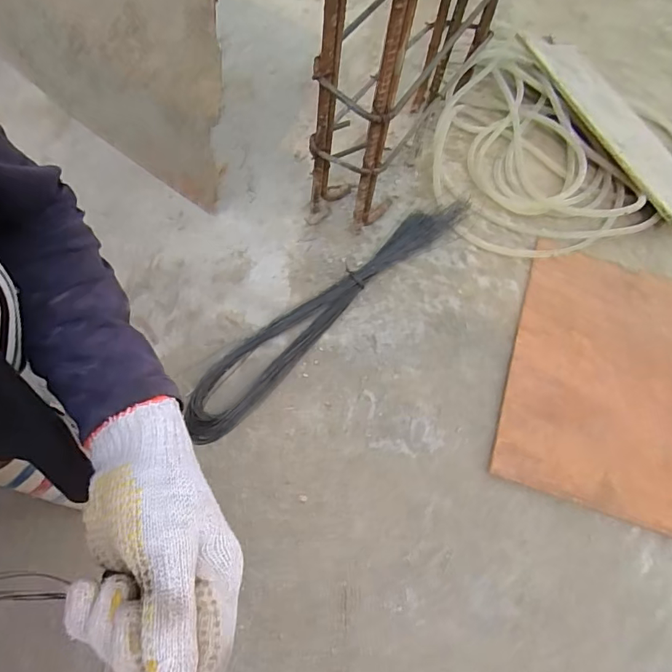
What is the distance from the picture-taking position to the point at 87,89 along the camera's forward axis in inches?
25.37

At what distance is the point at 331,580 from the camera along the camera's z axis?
47.9cm

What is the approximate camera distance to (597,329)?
2.002ft

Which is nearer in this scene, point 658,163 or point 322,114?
point 322,114

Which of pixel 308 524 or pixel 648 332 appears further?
pixel 648 332

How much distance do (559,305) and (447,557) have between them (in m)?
0.333

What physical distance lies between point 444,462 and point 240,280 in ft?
1.072

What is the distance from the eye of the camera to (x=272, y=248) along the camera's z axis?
632 millimetres

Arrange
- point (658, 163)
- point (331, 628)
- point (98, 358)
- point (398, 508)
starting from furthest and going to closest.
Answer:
point (658, 163), point (398, 508), point (331, 628), point (98, 358)

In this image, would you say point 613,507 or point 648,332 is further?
point 648,332

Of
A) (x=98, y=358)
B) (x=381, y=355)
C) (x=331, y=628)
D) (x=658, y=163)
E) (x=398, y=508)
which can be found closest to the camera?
(x=98, y=358)

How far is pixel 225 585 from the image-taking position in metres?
0.251

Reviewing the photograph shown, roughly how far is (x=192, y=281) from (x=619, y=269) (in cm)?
55.4

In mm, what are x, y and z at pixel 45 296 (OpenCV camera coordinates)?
(-183, -25, 291)

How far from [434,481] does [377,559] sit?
99 millimetres

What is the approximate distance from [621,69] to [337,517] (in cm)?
84.6

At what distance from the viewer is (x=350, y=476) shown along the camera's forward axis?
524mm

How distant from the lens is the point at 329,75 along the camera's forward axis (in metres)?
0.457

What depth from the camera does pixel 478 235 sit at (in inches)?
25.72

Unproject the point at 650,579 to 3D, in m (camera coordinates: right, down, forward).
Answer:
(0.310, 0.240, 0.504)

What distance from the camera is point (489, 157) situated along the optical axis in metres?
0.710

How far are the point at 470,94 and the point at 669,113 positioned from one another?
0.326m

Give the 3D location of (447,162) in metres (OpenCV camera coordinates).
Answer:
(0.164, -0.258, 0.706)
